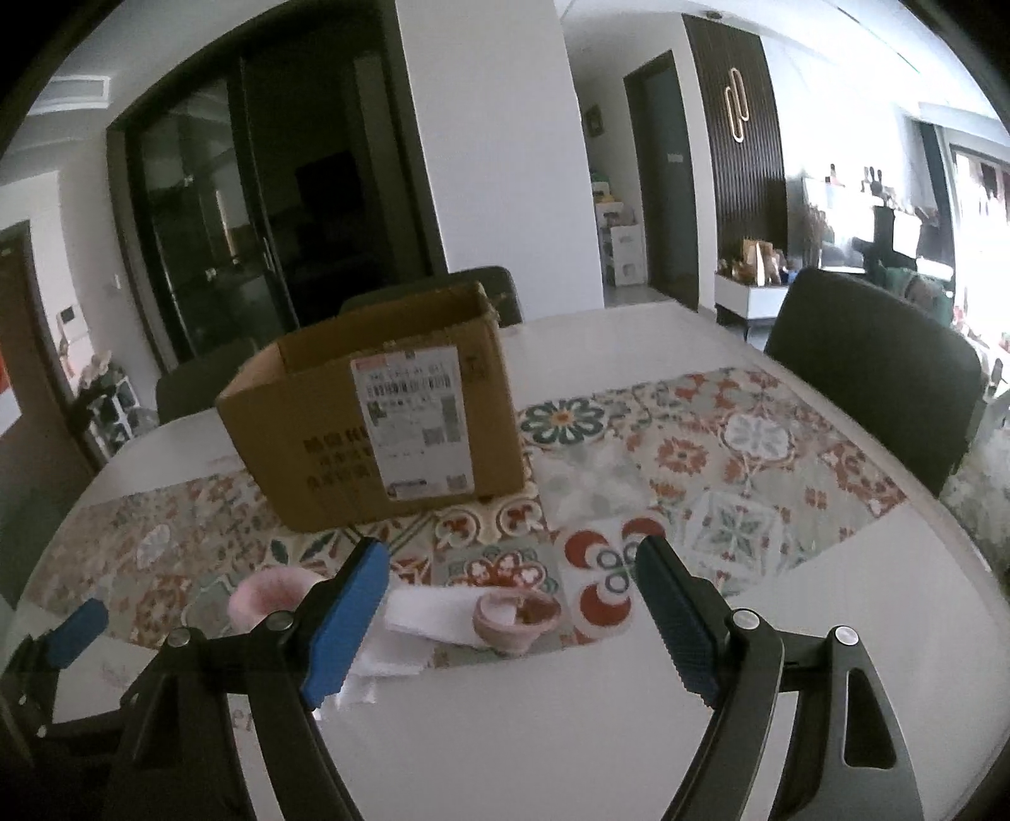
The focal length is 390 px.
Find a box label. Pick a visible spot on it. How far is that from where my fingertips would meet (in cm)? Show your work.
Where the fingertips would meet: pixel (514, 542), depth ≈ 12.9 cm
Box label: pixel (408, 391), depth ≈ 26.3 cm
Ahead = object depth - fingertip depth = 26.3 - 12.9 = 13.4 cm
Right of the fingertips ≈ -7.2 cm
Down from the fingertips ≈ -6.6 cm
Straight-line distance = √(ahead² + right² + down²) = √(13.4² + (-7.2)² + (-6.6)²) = 16.6 cm
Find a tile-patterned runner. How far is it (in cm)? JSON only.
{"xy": [724, 463], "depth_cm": 31.5}
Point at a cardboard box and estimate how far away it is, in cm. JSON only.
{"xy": [377, 412], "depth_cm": 26.8}
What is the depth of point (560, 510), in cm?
30.7
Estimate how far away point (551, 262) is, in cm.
140.3
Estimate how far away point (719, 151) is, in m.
1.721
